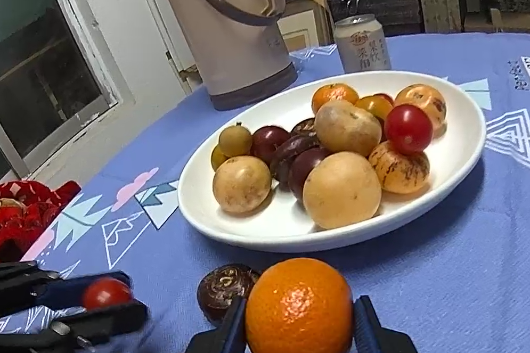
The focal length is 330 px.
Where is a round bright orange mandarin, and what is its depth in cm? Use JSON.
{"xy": [300, 302], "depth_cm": 10.1}
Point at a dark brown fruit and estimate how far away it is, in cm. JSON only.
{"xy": [231, 281], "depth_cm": 18.3}
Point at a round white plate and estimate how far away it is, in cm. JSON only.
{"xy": [273, 228], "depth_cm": 22.8}
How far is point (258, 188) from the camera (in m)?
0.234
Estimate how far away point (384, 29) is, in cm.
117.5
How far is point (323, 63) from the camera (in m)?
0.518
